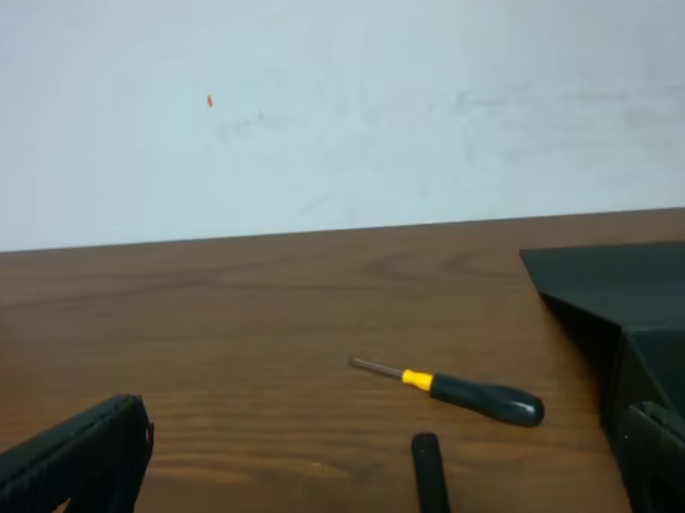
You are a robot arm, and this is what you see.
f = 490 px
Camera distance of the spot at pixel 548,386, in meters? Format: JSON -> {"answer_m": 0.337}
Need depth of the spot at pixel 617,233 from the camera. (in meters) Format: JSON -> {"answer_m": 0.520}
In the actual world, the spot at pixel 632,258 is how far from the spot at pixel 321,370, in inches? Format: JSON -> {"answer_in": 13.2}
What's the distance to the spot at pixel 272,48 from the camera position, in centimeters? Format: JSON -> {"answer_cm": 51.4}
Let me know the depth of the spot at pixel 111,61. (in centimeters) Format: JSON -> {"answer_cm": 53.8}
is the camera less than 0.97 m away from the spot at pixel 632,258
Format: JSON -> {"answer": true}
